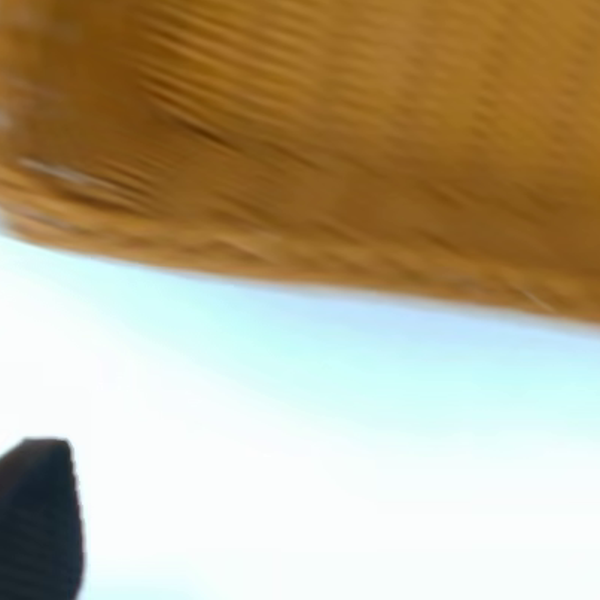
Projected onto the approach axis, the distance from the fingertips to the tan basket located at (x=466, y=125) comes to 7 inches.
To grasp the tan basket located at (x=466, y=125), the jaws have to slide right.
